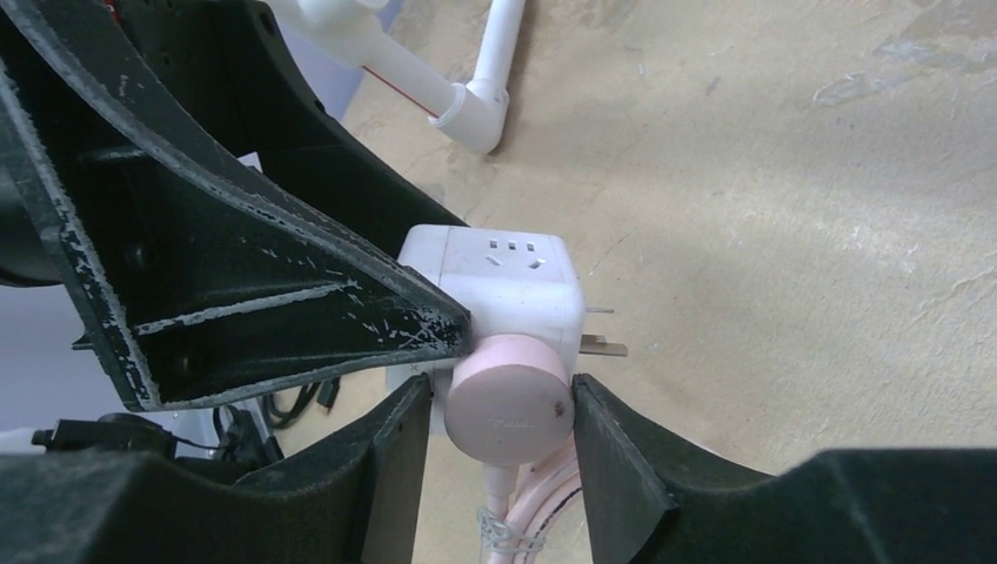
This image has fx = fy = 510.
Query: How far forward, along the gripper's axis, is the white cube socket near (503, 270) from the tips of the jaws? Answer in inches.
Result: 1.0
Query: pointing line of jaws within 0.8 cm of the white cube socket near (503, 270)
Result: Nope
